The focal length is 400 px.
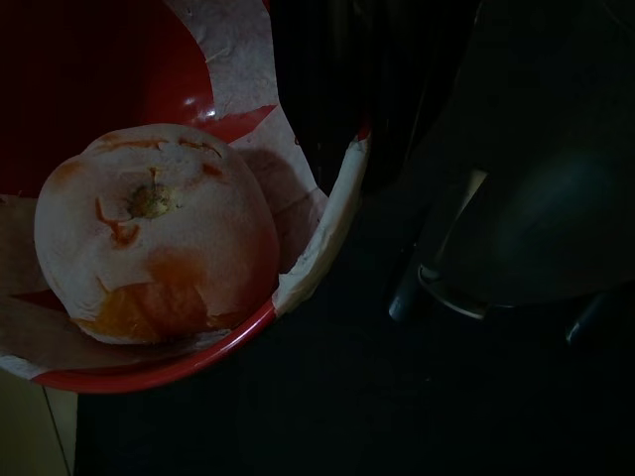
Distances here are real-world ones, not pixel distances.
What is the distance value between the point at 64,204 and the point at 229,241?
49 mm

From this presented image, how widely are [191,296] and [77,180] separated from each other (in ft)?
0.162

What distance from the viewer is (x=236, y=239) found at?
111mm

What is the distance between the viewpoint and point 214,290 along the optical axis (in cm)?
10.8

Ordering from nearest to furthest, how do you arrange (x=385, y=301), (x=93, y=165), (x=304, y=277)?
(x=304, y=277), (x=93, y=165), (x=385, y=301)

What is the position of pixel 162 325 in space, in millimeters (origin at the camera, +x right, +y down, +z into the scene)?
(-42, 25, 108)

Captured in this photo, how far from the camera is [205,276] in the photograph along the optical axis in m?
0.108

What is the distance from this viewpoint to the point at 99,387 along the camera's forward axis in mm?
99

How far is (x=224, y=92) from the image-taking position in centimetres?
15.9

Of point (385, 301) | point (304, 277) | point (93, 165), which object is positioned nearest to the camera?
point (304, 277)

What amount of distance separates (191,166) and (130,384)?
0.061 m

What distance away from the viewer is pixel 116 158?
0.397 feet

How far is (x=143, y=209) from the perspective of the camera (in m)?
0.111

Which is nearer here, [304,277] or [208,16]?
[304,277]

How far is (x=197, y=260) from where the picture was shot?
0.107 metres

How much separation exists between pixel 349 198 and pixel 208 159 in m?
0.062

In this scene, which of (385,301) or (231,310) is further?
(385,301)

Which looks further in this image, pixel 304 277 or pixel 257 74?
pixel 257 74

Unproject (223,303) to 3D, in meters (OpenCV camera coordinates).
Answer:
(-0.026, 0.019, 0.110)

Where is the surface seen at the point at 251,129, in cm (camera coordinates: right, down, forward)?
(-2.5, -4.0, 15.4)

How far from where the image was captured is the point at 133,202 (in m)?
0.112

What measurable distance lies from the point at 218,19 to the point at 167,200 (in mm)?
79
